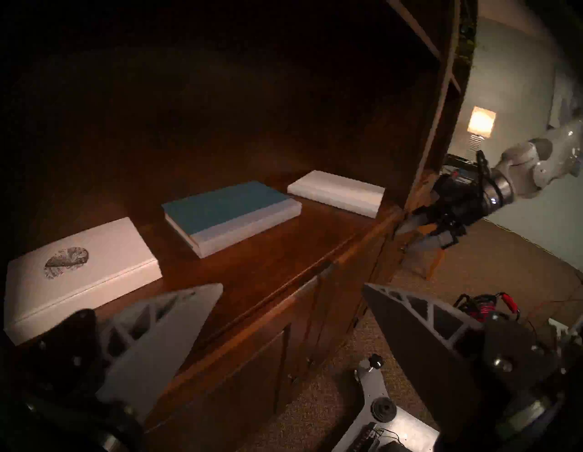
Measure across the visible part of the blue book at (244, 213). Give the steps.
Physical span ≈ 24.8 cm
Endpoints: (178, 232), (293, 199)
Span in pixels = √((293 - 178)² + (232 - 199)²) = 120 px
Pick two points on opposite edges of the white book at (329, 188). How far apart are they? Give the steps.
Physical span ≈ 23.6 cm
Endpoints: (297, 179), (380, 203)
Span in pixels = √((380 - 297)² + (203 - 179)²) = 86 px
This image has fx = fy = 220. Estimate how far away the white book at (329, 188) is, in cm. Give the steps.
Depth = focal length × physical span / span in pixels = 220 × 23.6 / 86 = 60.4 cm
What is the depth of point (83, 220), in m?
0.318
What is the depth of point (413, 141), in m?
0.562
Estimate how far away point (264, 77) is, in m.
0.459
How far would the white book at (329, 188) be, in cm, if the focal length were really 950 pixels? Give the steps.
Depth = focal length × physical span / span in pixels = 950 × 23.6 / 86 = 260.7 cm
